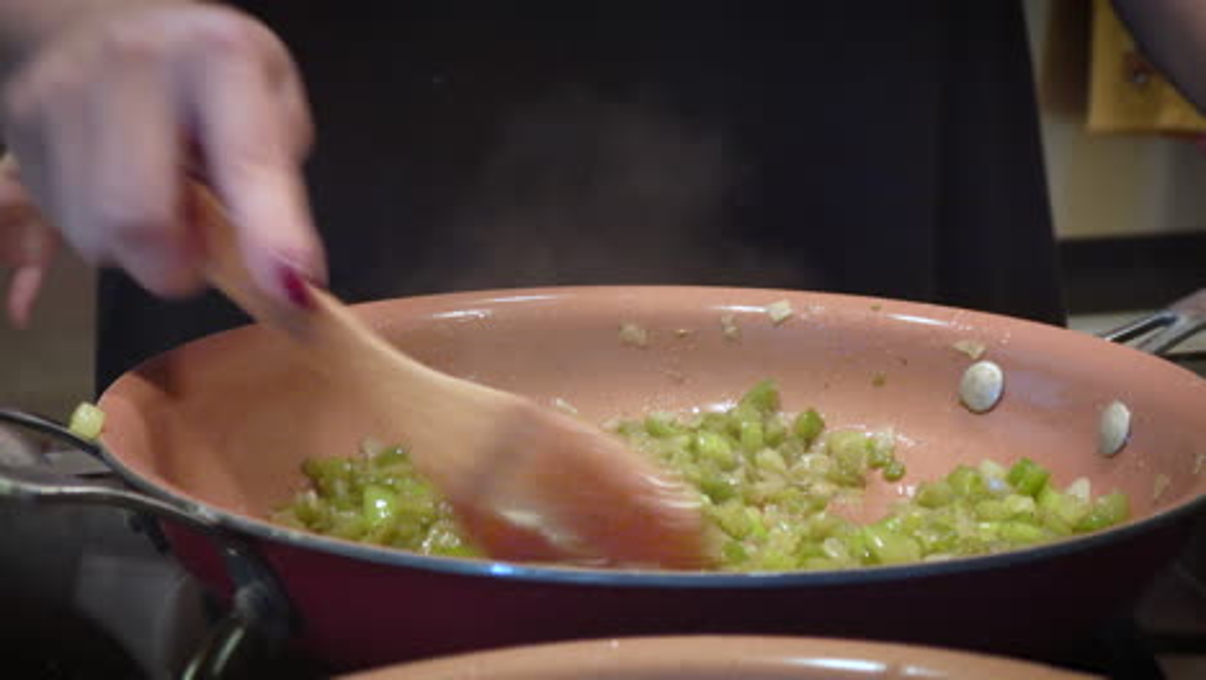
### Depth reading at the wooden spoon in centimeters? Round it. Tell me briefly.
About 54 centimetres.

